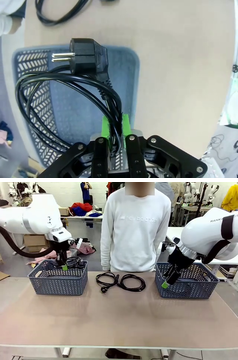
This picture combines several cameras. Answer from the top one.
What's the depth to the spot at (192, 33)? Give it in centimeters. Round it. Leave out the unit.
27
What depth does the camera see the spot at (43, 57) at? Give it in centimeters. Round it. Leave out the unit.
28
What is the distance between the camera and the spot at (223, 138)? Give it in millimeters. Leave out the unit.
1467
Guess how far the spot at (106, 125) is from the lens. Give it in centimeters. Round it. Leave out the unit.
13
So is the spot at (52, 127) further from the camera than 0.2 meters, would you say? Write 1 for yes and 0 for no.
1
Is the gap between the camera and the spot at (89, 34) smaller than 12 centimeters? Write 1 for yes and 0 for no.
0
